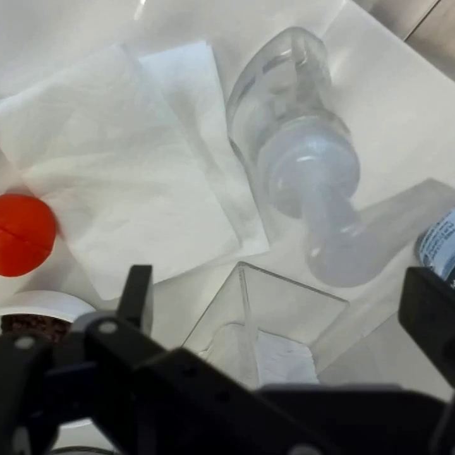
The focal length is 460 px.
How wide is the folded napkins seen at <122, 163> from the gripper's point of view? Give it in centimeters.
roughly 14.3 cm

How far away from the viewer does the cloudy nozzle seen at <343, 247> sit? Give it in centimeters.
That's 17.3 cm.

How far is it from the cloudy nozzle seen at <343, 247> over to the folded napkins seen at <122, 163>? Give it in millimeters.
It's about 187 mm.

